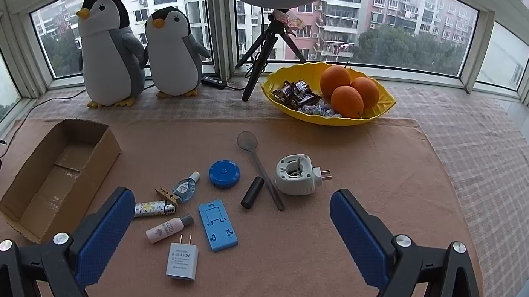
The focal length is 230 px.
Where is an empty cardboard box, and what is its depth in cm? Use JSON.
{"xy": [59, 177], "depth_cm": 37.7}
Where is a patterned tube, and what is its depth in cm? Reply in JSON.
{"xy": [151, 208], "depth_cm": 32.6}
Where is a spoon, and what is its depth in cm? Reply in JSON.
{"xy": [258, 162], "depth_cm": 39.0}
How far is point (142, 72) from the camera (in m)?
0.568
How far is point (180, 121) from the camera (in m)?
0.494
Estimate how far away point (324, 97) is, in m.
0.512
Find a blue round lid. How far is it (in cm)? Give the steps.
Location: (224, 174)
Edges: (208, 174), (240, 174)
Size in pixels = 240 - 208 = 32 px
True size ≈ 5.1 cm
Depth = focal length · true size / size in pixels = 230 · 5.1 / 32 = 36.7 cm
